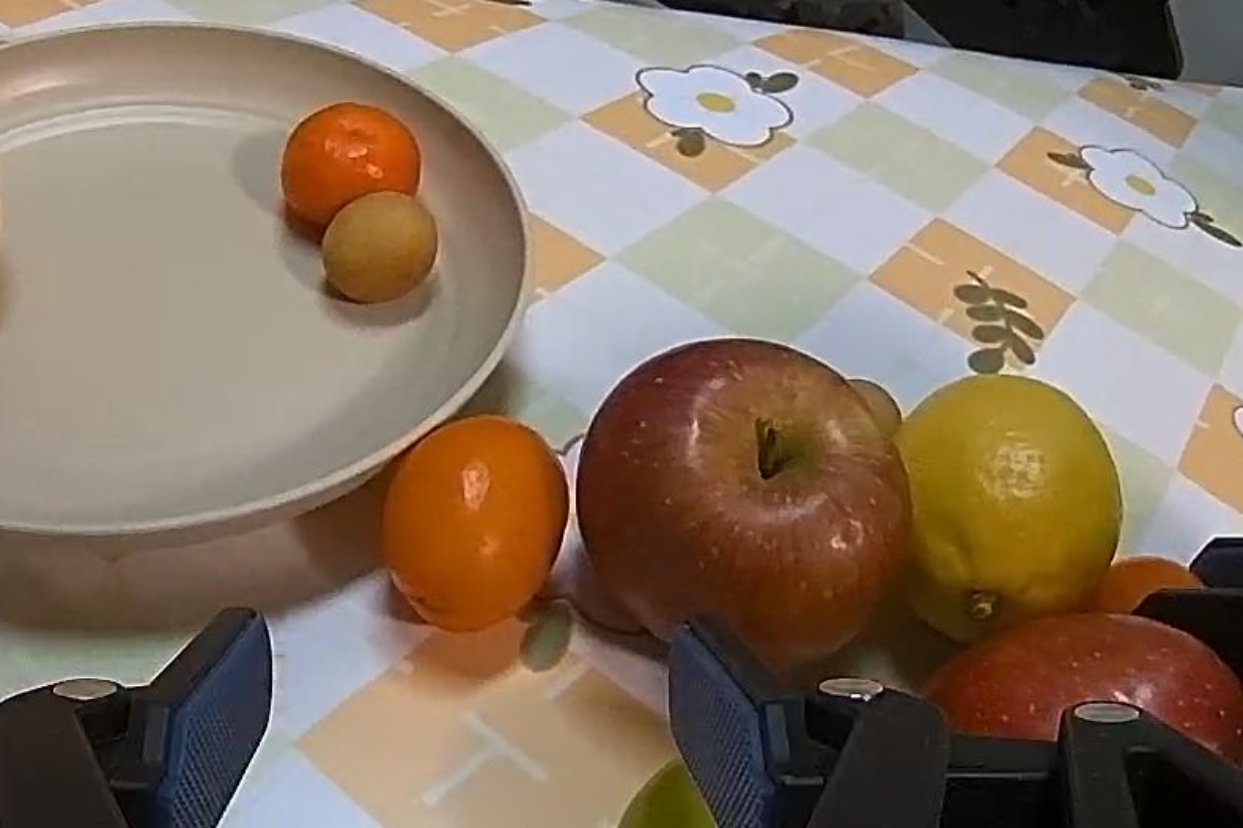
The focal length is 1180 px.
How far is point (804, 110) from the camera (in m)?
0.418
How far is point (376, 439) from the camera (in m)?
0.257
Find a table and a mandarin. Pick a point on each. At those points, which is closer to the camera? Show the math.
Table: at (804, 241), depth ≈ 35.3 cm
Mandarin: at (474, 524), depth ≈ 21.8 cm
Comparison: 21.8 < 35.3
Closer to the camera: mandarin
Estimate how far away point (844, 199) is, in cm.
37.4
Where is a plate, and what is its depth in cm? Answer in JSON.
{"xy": [474, 304], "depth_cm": 29.0}
